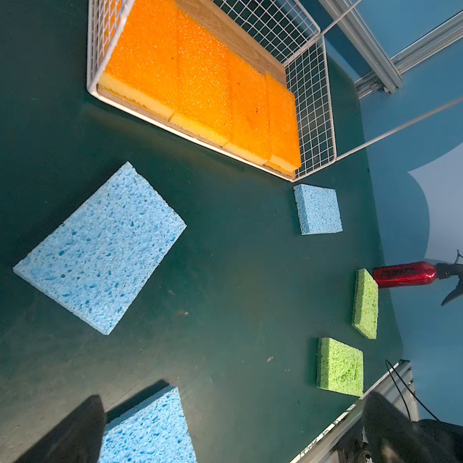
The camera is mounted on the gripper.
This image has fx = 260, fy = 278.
Q1. After mirroring the image horizontally, which of the two has the smaller x coordinate, the orange sponge at pixel x=139, y=76 or the light blue sponge at pixel x=314, y=200?
A1. The light blue sponge.

Q2. If the two were slid sideways, each keeping its distance from the camera, until they overlapped in the picture, which of the light blue sponge at pixel x=314, y=200 or the orange sponge at pixel x=139, y=76 would be on top?
A2. The orange sponge.

Q3. By the rule that equal-sized things look smaller with distance, which of two equal-sized objects at these positions would seem smallest, the orange sponge at pixel x=139, y=76 or the light blue sponge at pixel x=314, y=200?
A3. The light blue sponge.

Q4. Sweeping a sheet leftward across the whole view, which ends up covered last: the green sponge at pixel x=340, y=359 or the orange sponge at pixel x=139, y=76?
A4. The orange sponge.

Q5. One statement says the green sponge at pixel x=340, y=359 is right of the image centre; another says it is left. Which should be rejected, the first or the second?
A5. The second.

